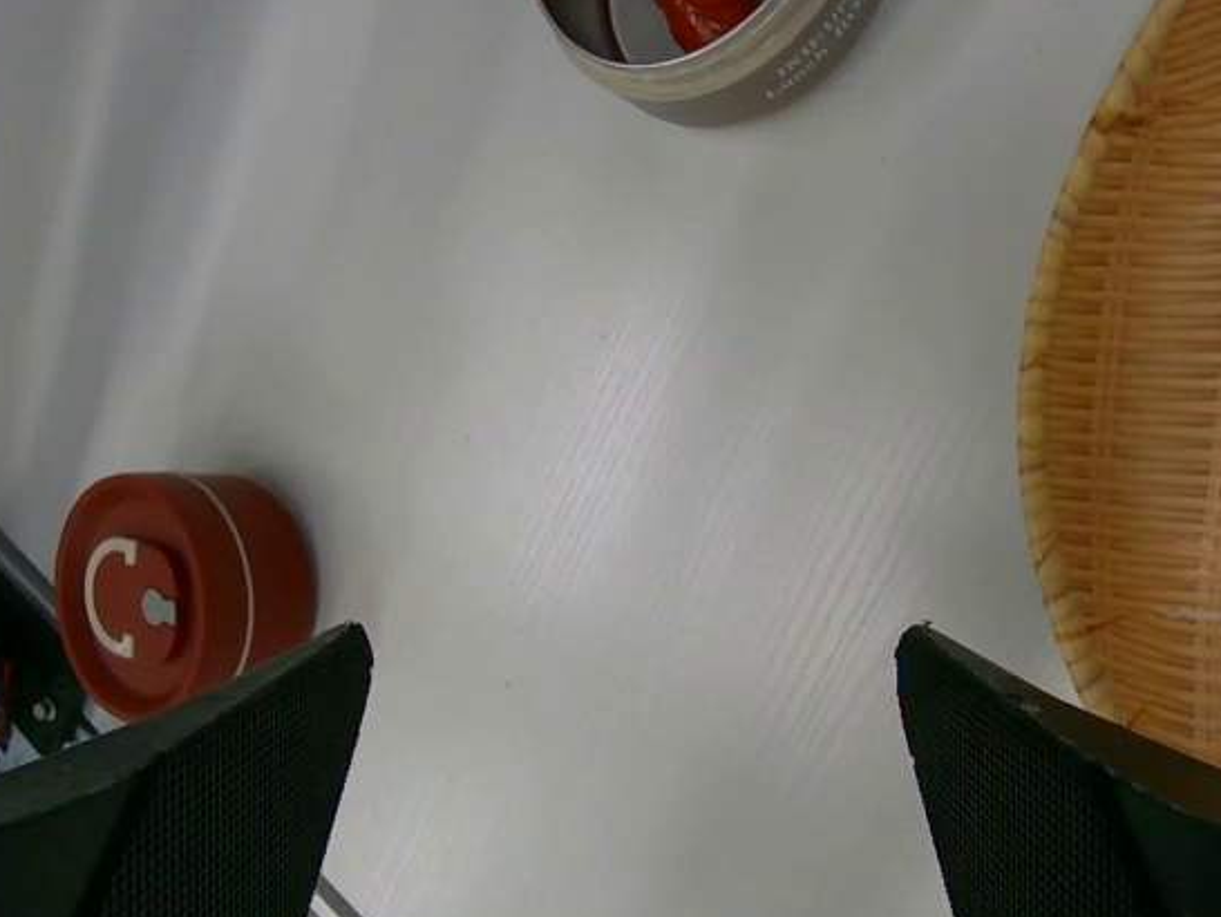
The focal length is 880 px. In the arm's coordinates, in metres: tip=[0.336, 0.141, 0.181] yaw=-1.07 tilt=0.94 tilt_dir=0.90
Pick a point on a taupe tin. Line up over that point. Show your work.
Taupe tin: pixel (810, 21)
Where the gripper would land: (862, 570)
Offset right in the image ≈ -0.007 m
Offset up in the image ≈ 0.167 m
Image right, in the arm's axes = (cos(yaw), sin(yaw)) = (cos(-1.07), sin(-1.07)) = (0.480, -0.877)
Image up, in the arm's axes = (-sin(yaw), cos(yaw)) = (0.877, 0.480)
Move = offset right · image right + offset up · image up = -0.007 · (0.480, -0.877) + 0.167 · (0.877, 0.480) = (0.143, 0.086) m
New position = tip + move = (0.336, 0.141) + (0.143, 0.086) = (0.479, 0.227) m
Distance to move = √(0.143² + 0.086²) = 0.167 m
Lined up already (within 0.02 m)? 0.167 ≥ 0.02, so no
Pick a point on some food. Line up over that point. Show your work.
Food: pixel (701, 27)
Where the gripper would land: (862, 570)
Offset right in the image ≈ -0.046 m
Offset up in the image ≈ 0.177 m
Image right, in the arm's axes = (cos(yaw), sin(yaw)) = (cos(-1.07), sin(-1.07)) = (0.480, -0.877)
Image up, in the arm's axes = (-sin(yaw), cos(yaw)) = (0.877, 0.480)
Move = offset right · image right + offset up · image up = -0.046 · (0.480, -0.877) + 0.177 · (0.877, 0.480) = (0.133, 0.125) m
New position = tip + move = (0.336, 0.141) + (0.133, 0.125) = (0.469, 0.266) m
Distance to move = √(0.133² + 0.125²) = 0.183 m
Lined up already (within 0.02 m)? 0.183 ≥ 0.02, so no
